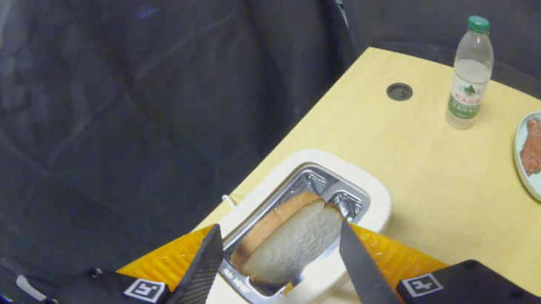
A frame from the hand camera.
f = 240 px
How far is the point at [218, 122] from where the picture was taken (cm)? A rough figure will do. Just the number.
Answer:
54
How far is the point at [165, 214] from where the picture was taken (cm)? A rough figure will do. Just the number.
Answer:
56
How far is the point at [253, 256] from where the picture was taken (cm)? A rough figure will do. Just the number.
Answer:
15
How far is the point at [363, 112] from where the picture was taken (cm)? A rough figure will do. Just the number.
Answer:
44
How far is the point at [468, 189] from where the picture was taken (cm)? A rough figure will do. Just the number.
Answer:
27
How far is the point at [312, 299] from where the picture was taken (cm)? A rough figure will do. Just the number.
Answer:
15
